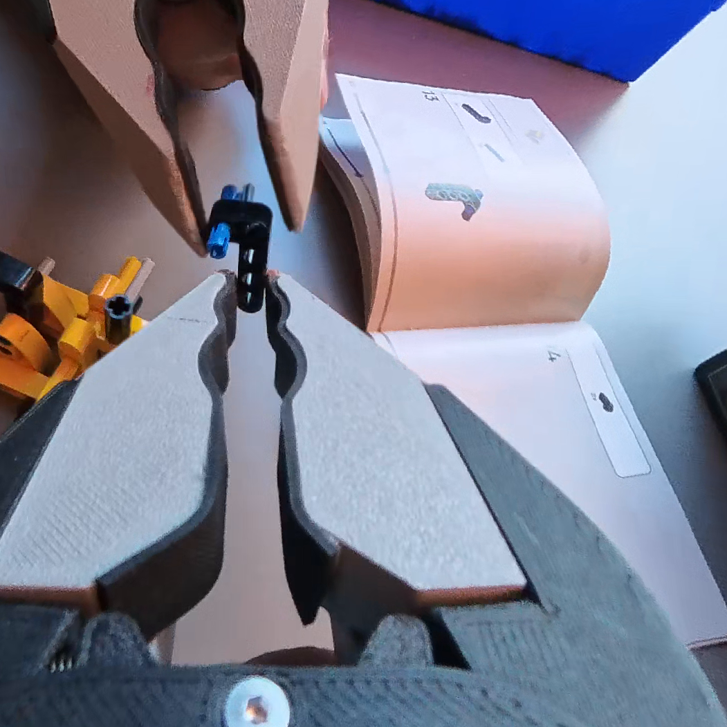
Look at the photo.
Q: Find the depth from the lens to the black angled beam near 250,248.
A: 131mm
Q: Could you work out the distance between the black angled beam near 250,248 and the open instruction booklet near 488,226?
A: 118mm
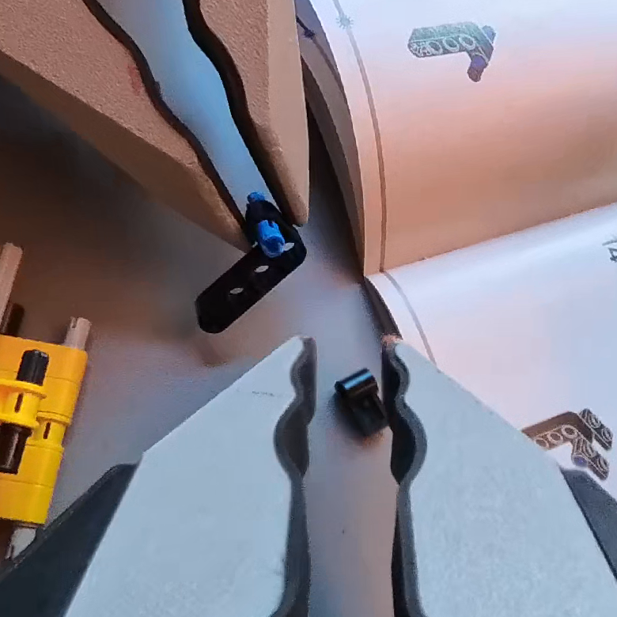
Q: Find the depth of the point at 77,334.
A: 154mm
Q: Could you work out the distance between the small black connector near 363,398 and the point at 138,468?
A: 75mm
